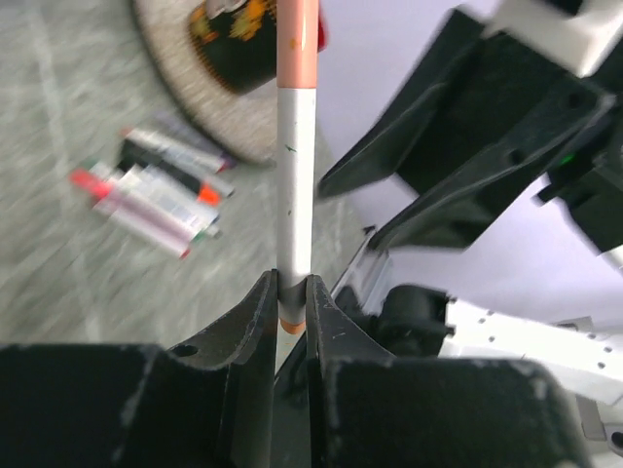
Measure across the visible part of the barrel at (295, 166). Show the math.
True size ≈ 1.2 cm
Endpoints: (276, 166), (313, 167)
Size in the image = √((313 - 276)² + (167 - 166)²) = 37 px
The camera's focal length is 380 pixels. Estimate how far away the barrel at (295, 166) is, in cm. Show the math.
Depth = focal length × true size / size in the image = 380 × 1.2 / 37 = 12.3 cm
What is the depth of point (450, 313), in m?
0.408
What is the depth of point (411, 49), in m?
0.583
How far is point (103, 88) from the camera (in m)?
0.306
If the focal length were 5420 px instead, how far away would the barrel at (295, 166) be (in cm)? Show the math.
Depth = focal length × true size / size in the image = 5420 × 1.2 / 37 = 175.8 cm
